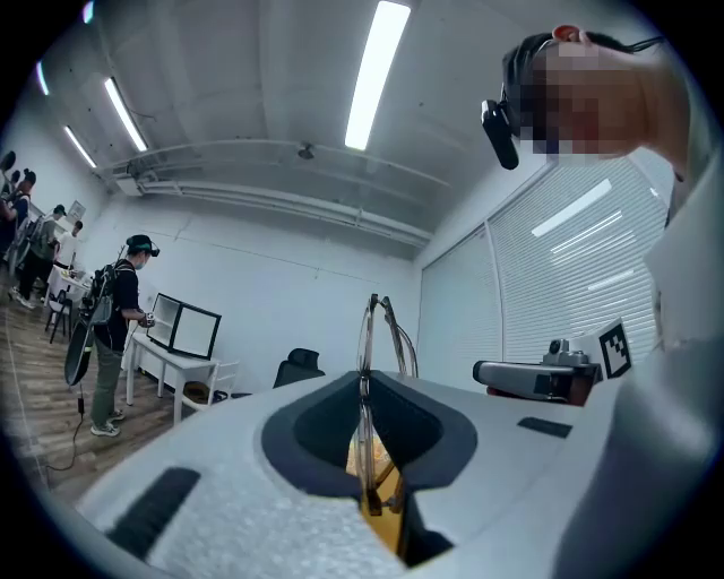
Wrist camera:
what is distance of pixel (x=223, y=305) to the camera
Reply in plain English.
Somewhere near 1.82 metres.

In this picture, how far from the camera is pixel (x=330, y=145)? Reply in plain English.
Around 1.96 metres.

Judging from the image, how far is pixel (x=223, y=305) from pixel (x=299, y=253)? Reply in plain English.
Around 1.22 metres, point to point.

